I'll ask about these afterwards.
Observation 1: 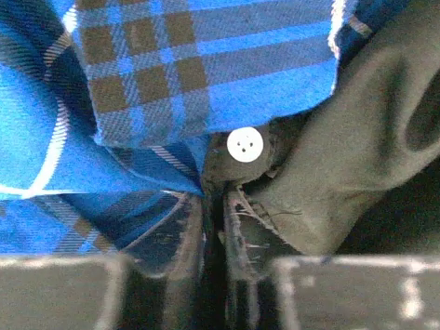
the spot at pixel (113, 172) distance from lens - 0.108 metres
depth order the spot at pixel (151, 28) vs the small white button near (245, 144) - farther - The small white button near (245, 144)
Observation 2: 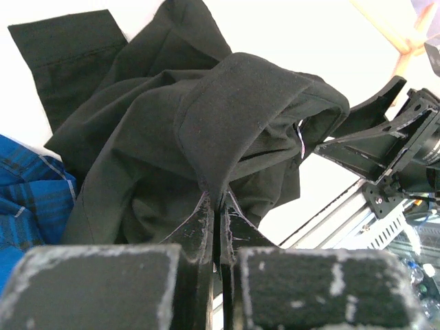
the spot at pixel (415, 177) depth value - 0.452 metres
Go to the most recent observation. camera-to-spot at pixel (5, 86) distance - 0.304 metres
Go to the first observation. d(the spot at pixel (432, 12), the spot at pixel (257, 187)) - 0.072 metres
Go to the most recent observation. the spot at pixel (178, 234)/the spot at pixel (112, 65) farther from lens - The spot at pixel (112, 65)
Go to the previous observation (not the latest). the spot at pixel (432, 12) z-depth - 0.095 metres
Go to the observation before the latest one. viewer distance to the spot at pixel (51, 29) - 0.093 metres
